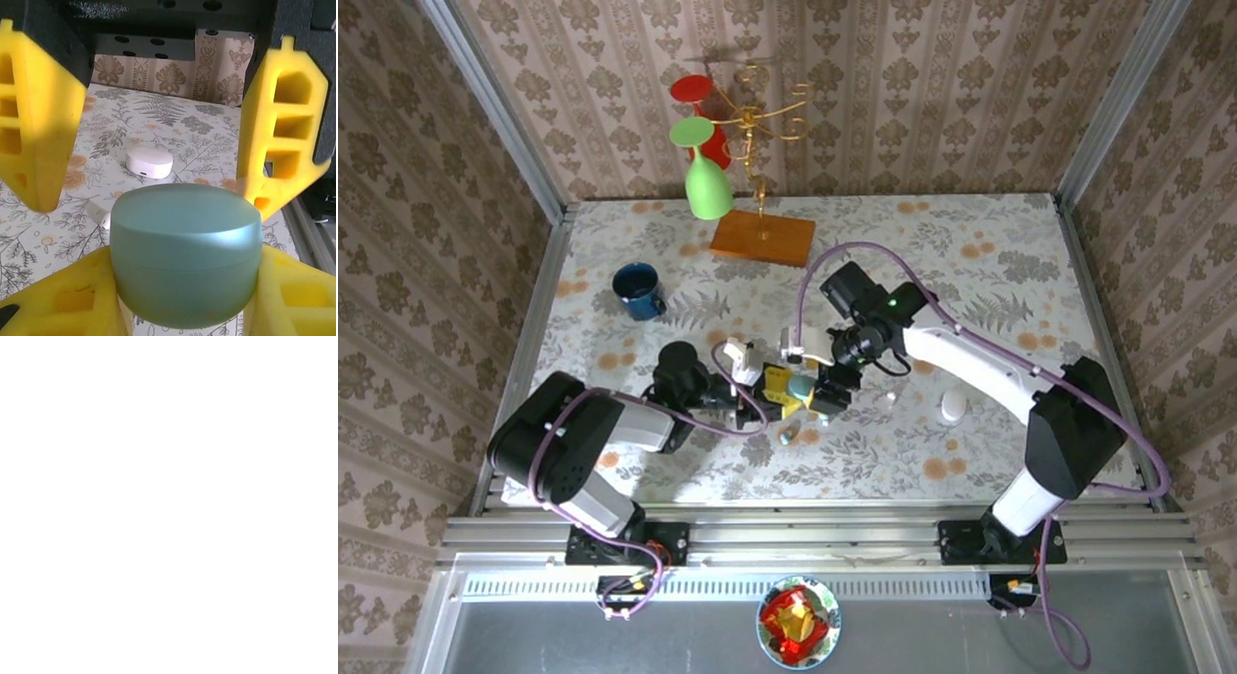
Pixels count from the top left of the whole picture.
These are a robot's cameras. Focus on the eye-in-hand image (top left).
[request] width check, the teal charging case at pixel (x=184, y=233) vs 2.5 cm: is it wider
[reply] Yes
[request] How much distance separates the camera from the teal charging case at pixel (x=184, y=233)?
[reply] 6.4 cm
